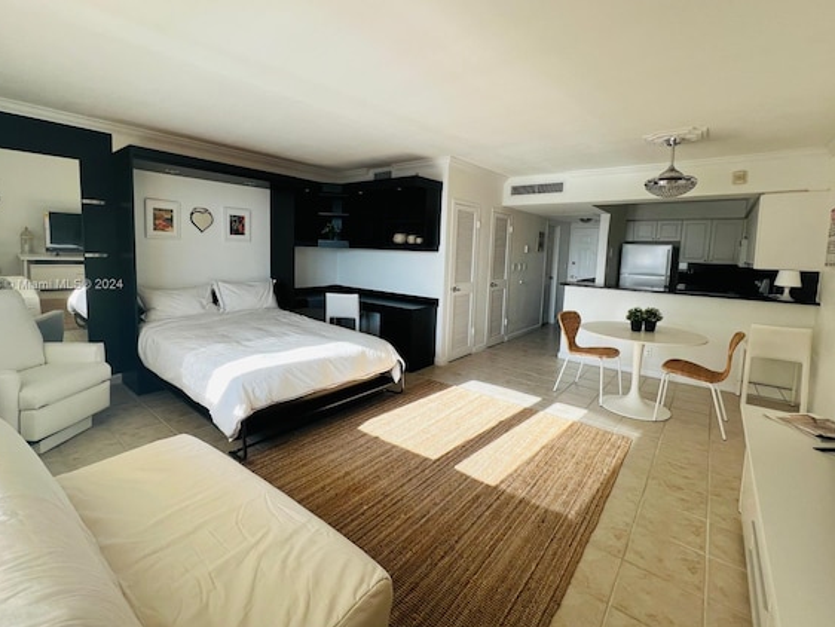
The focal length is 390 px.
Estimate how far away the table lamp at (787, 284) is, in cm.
432.4
